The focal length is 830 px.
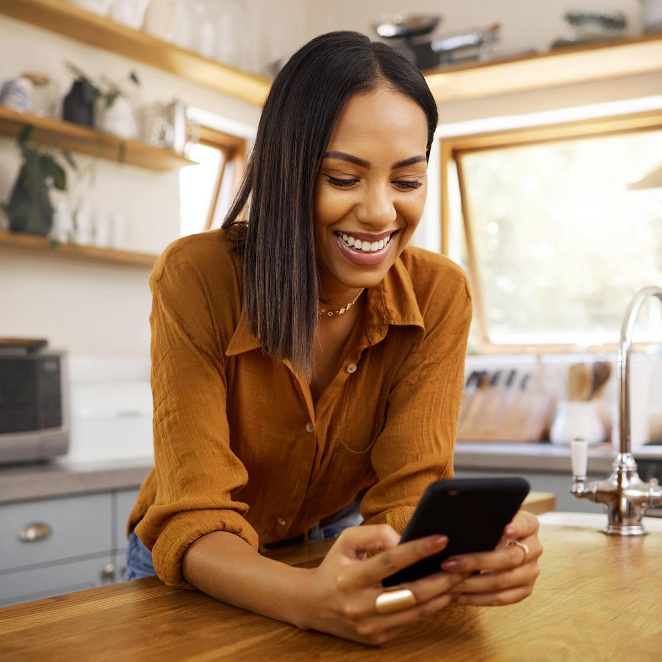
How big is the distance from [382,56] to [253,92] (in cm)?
268

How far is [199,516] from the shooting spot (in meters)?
1.00

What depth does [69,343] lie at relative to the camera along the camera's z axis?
3051 millimetres

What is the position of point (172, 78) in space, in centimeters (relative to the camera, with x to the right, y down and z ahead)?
(-66, -105, 347)

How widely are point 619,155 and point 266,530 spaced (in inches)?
118

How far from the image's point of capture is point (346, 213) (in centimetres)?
110

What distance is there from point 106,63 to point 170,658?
9.47 ft

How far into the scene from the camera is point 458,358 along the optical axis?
126cm

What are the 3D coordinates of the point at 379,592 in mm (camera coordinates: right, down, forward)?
(45, 240, 764)

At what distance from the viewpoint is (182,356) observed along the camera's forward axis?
1085mm

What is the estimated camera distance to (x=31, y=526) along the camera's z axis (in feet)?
6.79

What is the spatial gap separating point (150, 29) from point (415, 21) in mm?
1102

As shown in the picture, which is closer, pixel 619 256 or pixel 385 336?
pixel 385 336

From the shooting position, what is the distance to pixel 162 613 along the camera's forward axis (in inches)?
34.1

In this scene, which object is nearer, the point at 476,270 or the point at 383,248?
the point at 383,248

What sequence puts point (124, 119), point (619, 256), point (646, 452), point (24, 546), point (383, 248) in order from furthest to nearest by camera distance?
point (619, 256) → point (124, 119) → point (646, 452) → point (24, 546) → point (383, 248)

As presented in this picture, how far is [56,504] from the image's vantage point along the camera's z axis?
212 cm

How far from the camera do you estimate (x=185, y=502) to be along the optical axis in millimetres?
998

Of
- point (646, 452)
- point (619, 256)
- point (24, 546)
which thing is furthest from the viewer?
point (619, 256)

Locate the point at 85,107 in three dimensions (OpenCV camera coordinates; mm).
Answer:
(-870, -794, 2951)

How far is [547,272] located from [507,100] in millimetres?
799

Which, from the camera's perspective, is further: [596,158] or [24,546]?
[596,158]

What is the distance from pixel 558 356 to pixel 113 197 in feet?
6.46
